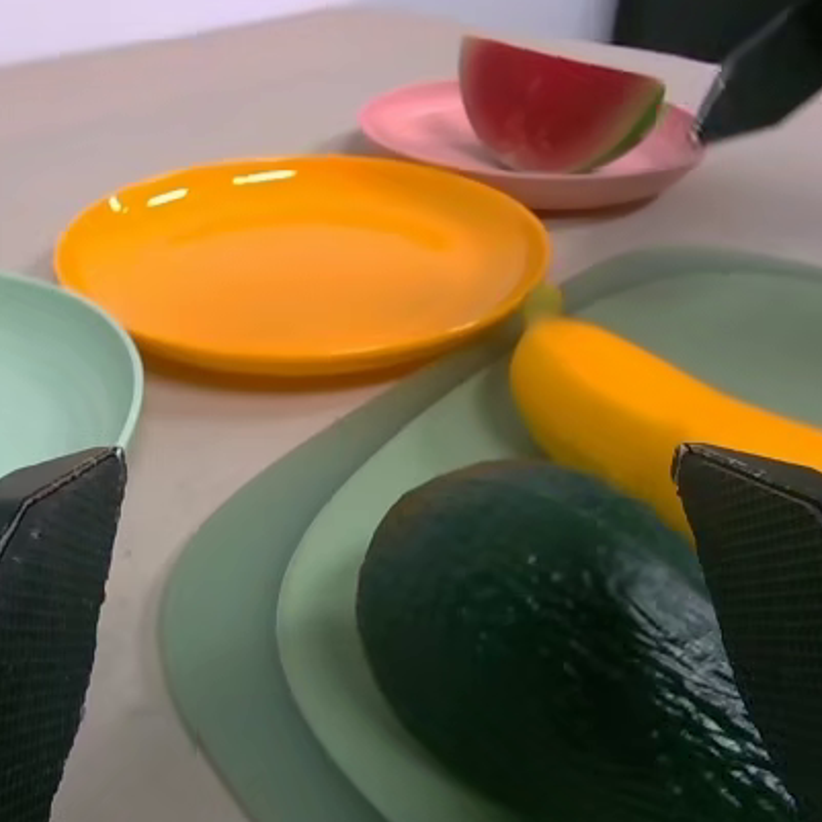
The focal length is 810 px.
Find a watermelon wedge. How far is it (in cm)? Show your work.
Pixel: (556, 105)
Opposite edges: (461, 94), (644, 137)
Apparent span = √((644 − 461)² + (137 − 94)²) = 188 px
True span ≈ 9.1 cm
Distance = focal length × true span / apparent span = 810 × 9.1 / 188 = 39.2 cm
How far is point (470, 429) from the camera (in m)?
0.221
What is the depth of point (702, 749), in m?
0.100
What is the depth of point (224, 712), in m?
0.146
